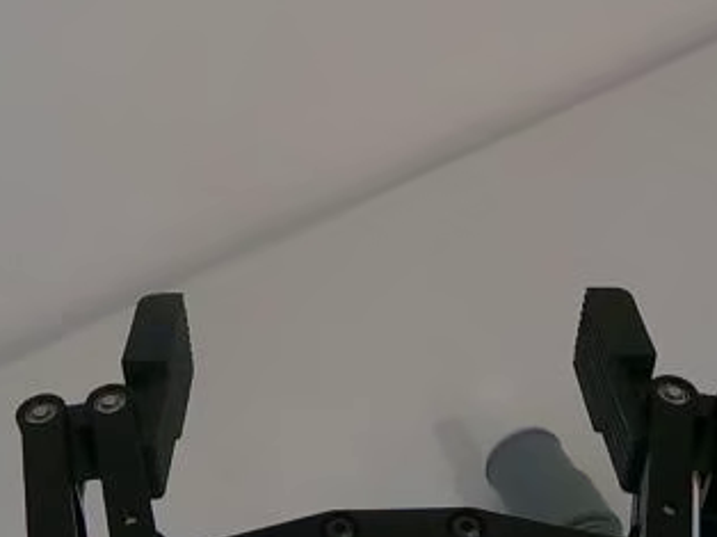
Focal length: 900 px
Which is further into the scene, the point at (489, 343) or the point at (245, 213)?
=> The point at (245, 213).
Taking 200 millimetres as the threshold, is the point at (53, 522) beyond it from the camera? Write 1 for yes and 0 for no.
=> 0
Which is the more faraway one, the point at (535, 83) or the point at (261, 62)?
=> The point at (535, 83).
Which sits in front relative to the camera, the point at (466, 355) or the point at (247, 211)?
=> The point at (466, 355).
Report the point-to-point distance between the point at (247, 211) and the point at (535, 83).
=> About 158 millimetres.
